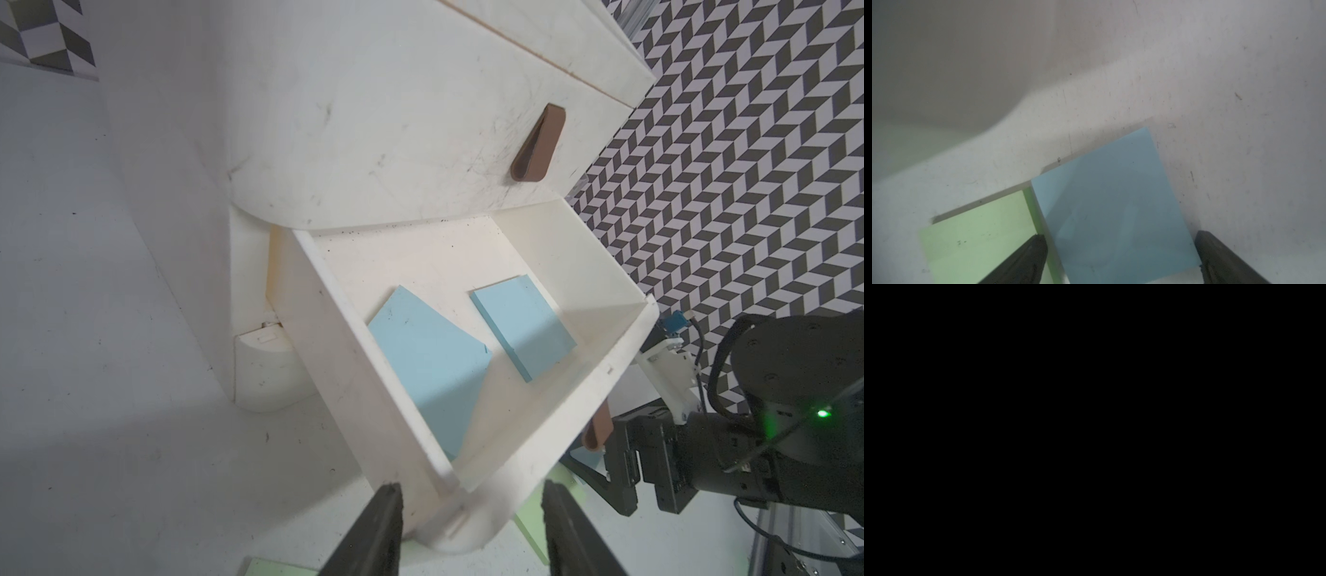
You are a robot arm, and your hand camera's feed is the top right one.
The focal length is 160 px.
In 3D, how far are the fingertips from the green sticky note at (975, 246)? 9.2 centimetres
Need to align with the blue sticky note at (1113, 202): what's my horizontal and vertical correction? 0.2 centimetres left and 2.1 centimetres up
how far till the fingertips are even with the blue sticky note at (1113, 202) 0.6 centimetres
